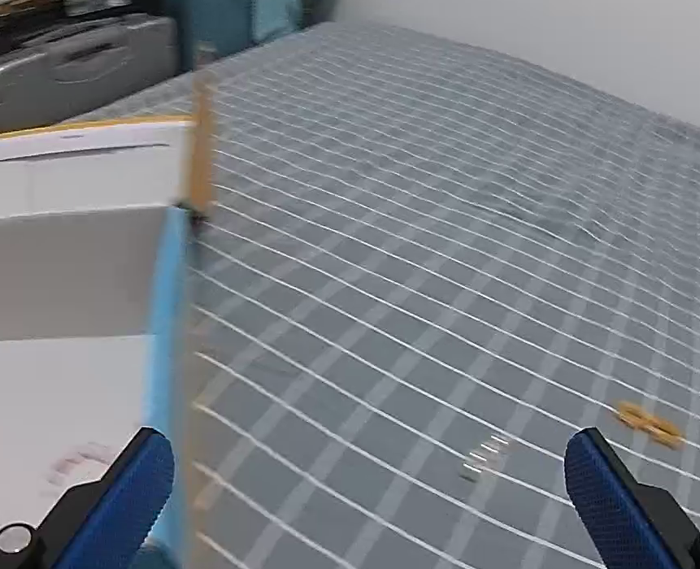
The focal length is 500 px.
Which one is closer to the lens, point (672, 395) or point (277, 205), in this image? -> point (672, 395)
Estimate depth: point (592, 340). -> 445 mm
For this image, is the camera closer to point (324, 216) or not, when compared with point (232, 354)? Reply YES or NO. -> NO
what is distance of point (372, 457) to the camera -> 324 mm
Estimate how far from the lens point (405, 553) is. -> 271 mm
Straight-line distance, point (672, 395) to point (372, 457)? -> 293 mm
